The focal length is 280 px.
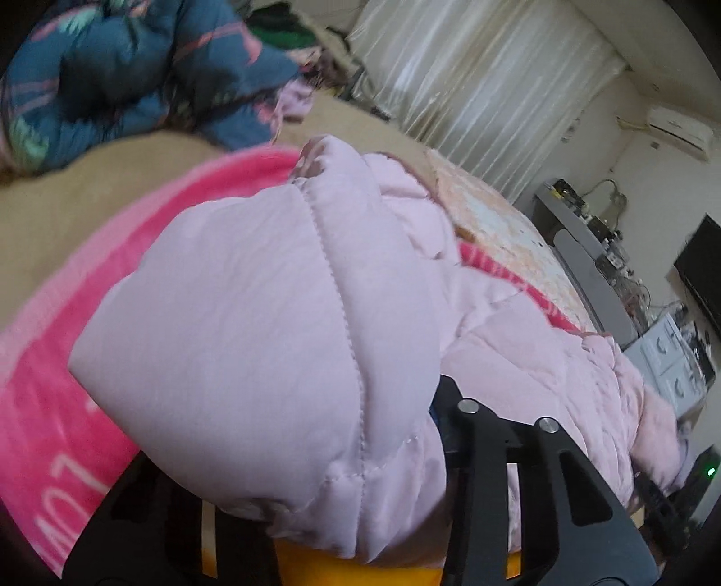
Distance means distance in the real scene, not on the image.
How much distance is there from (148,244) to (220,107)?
355 mm

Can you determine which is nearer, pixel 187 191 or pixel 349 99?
pixel 187 191

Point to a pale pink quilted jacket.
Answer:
[279,324]

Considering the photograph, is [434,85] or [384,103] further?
[384,103]

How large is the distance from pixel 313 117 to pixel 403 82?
1725mm

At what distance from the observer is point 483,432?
0.065 meters

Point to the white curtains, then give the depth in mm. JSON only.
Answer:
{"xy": [473, 90], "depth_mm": 1790}

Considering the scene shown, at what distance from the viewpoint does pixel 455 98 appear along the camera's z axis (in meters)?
1.872

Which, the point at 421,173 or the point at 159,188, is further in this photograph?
the point at 421,173

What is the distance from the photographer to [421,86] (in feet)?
6.107

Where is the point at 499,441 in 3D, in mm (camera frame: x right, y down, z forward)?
(39, 43, 61)

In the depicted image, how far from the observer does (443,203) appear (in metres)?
0.700

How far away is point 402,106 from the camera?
6.672 feet

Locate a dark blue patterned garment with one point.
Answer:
[111,77]

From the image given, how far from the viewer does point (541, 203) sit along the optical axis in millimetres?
2277

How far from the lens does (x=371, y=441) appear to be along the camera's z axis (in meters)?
0.057

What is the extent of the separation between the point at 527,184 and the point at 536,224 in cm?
45.0

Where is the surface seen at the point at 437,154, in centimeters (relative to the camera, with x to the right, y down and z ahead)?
(39.9, -67.7, 127.3)

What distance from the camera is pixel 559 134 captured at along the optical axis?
1791mm

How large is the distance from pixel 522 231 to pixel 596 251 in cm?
131.6

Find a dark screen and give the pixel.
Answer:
(699,265)
